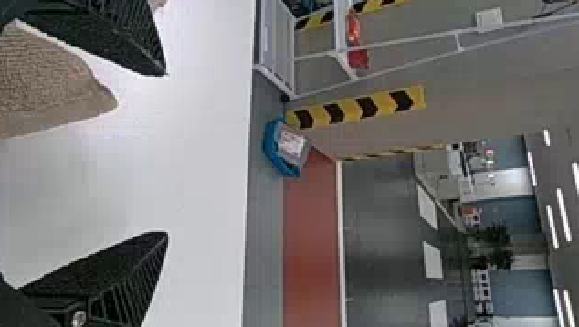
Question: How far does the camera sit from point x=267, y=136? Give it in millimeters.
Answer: roughly 2089mm

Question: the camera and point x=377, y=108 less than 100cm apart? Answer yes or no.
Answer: no

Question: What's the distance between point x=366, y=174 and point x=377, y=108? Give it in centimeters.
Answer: roughly 183.5cm

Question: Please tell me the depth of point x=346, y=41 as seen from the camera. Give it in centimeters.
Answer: roughly 198.1cm

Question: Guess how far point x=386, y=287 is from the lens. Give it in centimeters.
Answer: roughly 397.8cm

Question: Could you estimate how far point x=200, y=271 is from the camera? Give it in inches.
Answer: roughly 13.6in

